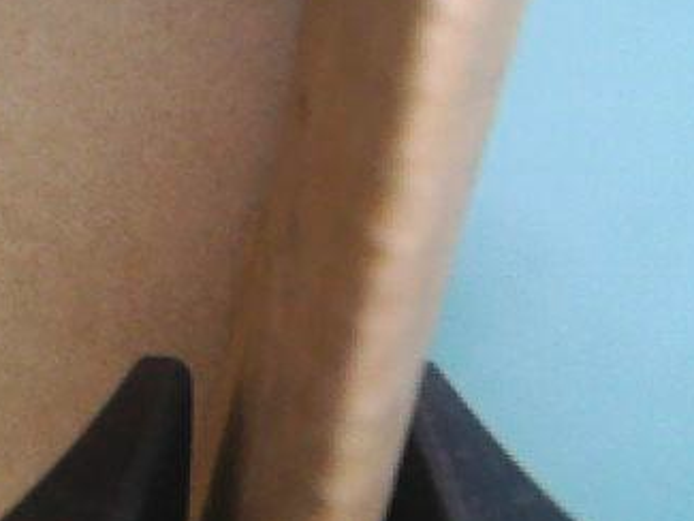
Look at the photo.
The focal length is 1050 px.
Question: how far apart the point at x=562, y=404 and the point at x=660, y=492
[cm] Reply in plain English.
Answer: About 3 cm, straight-line.

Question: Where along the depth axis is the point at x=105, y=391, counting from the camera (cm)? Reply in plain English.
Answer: Depth: 16 cm.

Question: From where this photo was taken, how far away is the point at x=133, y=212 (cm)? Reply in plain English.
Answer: I'd estimate 15 cm.

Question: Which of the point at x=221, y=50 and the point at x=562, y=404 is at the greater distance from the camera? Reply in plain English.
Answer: That would be the point at x=562, y=404.

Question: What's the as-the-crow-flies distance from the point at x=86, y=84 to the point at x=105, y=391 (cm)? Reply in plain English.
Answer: Just about 5 cm.

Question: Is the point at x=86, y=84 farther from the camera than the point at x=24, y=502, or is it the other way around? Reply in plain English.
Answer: The point at x=86, y=84 is further.

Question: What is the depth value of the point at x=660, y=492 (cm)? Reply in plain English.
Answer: Depth: 23 cm.

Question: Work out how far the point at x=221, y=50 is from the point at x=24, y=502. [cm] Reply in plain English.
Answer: Estimated: 8 cm.

